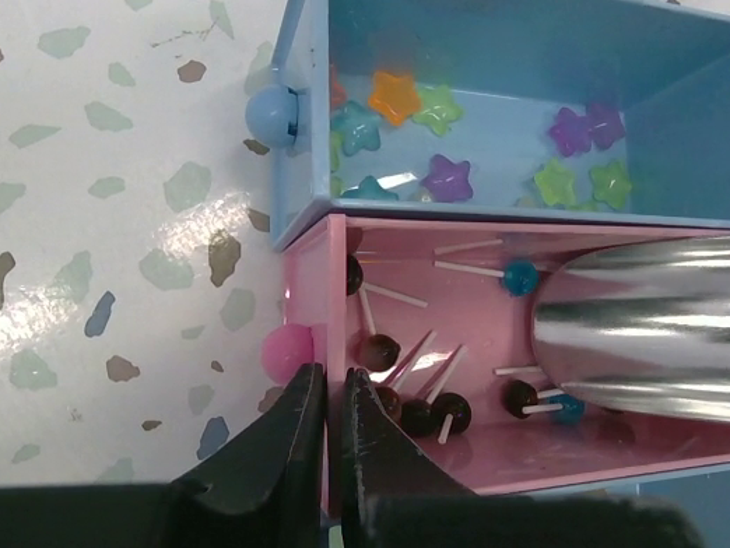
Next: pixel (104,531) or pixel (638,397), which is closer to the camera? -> Pixel (104,531).
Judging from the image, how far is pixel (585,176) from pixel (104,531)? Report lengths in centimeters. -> 24.8 centimeters.
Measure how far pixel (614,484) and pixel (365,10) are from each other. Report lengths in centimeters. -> 16.4 centimeters.
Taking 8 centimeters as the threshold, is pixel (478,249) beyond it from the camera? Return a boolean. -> True
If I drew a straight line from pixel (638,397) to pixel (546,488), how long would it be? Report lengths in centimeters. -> 5.6 centimeters.
